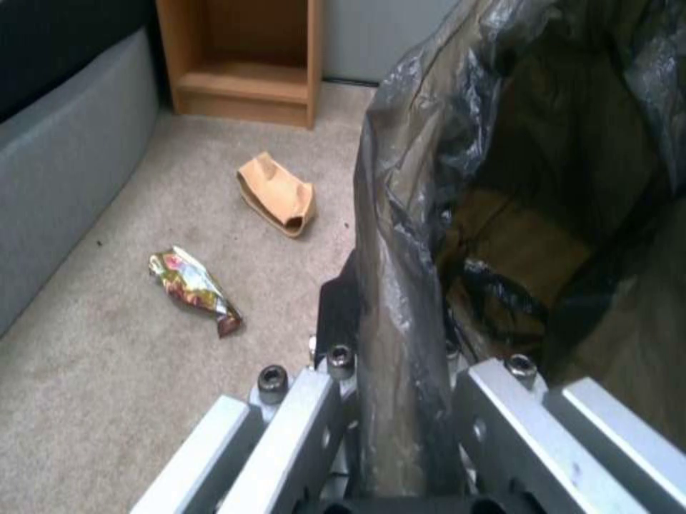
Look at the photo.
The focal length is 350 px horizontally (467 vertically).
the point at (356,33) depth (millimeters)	1159
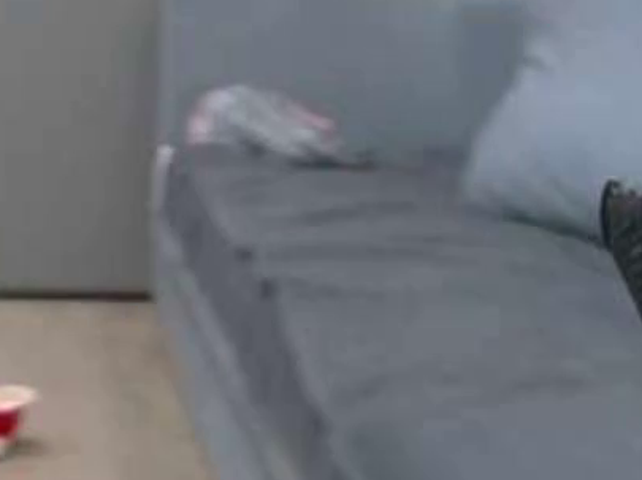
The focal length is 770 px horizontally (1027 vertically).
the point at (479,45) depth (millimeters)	1724
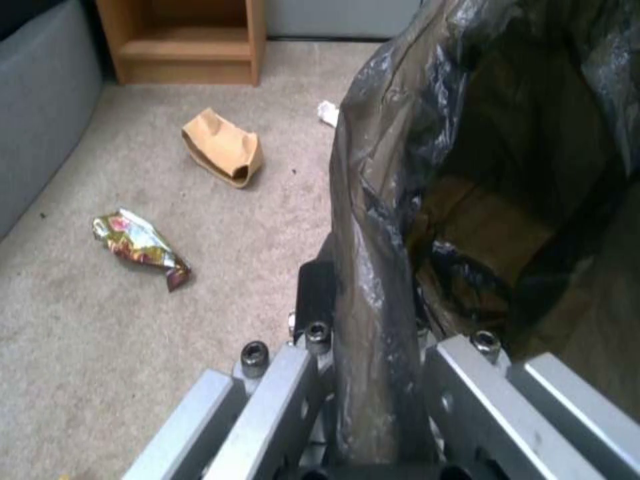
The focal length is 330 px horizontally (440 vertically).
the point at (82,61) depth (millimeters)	749
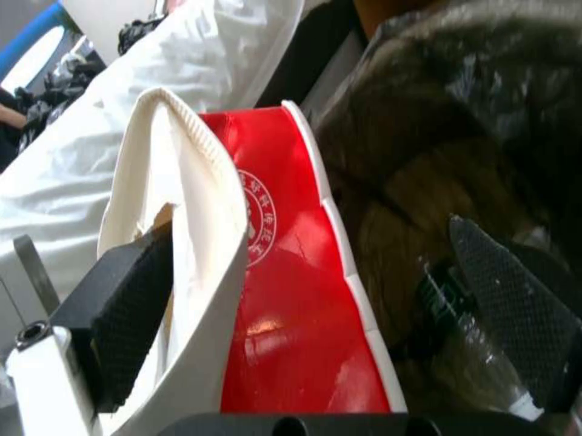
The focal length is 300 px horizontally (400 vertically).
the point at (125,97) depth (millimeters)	615
